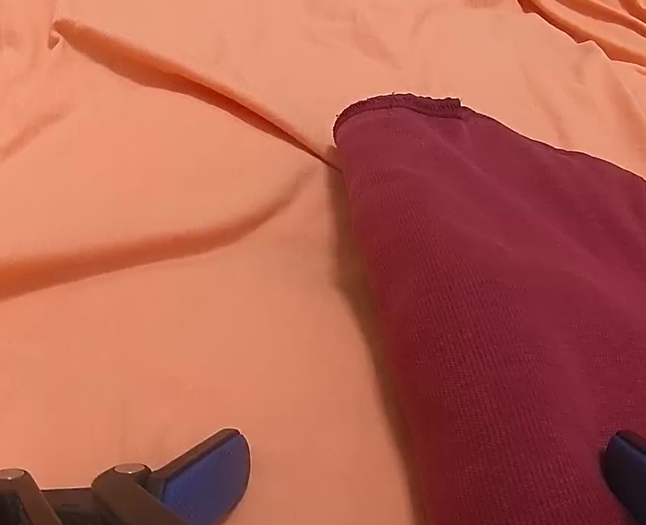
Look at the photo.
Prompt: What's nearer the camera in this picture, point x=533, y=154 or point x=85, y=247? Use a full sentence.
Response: Of the two, point x=533, y=154 and point x=85, y=247, the one nearest the camera is point x=85, y=247.

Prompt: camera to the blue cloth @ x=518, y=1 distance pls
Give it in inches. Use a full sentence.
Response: This photo doesn't show any blue cloth.

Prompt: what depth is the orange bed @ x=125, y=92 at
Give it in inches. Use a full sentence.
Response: The image puts the orange bed @ x=125, y=92 at a depth of 11.4 inches.

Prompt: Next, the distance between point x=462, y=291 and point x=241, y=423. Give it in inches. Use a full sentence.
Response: Taking depth into account, point x=462, y=291 and point x=241, y=423 are 3.2 inches apart.

